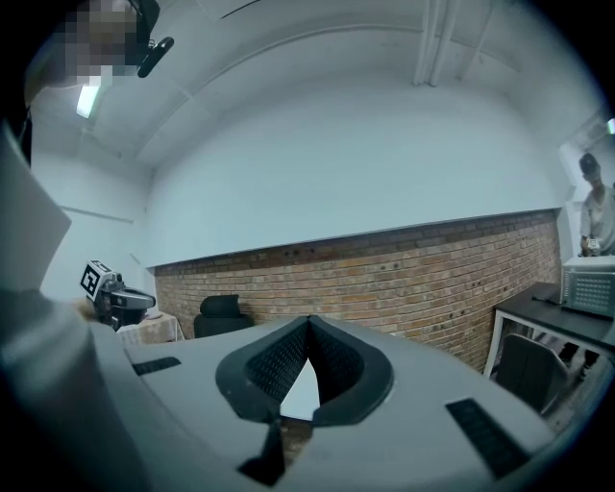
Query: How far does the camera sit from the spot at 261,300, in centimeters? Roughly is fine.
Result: The spot at 261,300 sits about 107 cm away.
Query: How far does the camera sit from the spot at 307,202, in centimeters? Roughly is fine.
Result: The spot at 307,202 sits about 89 cm away.
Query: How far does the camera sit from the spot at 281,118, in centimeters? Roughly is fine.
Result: The spot at 281,118 sits about 103 cm away.
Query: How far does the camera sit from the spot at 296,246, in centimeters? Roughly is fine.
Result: The spot at 296,246 sits about 104 cm away.
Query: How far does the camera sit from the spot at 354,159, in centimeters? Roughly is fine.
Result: The spot at 354,159 sits about 84 cm away.
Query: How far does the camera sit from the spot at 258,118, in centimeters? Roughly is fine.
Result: The spot at 258,118 sits about 110 cm away.
